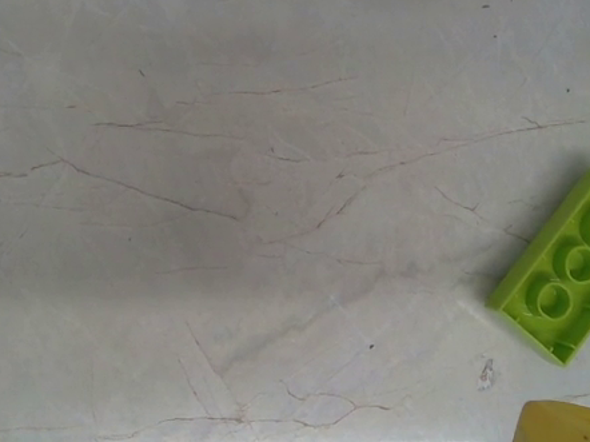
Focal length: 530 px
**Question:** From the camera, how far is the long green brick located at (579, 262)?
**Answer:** 0.191 metres

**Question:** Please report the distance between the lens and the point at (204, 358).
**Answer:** 0.170 metres

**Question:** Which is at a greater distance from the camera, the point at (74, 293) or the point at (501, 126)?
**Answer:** the point at (501, 126)

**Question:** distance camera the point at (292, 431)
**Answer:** 0.176 metres

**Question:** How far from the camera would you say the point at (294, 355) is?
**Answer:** 0.177 metres

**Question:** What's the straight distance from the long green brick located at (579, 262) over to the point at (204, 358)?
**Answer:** 0.134 metres

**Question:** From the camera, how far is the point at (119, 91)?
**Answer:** 0.167 metres

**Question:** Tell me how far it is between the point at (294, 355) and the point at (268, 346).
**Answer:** 0.009 metres

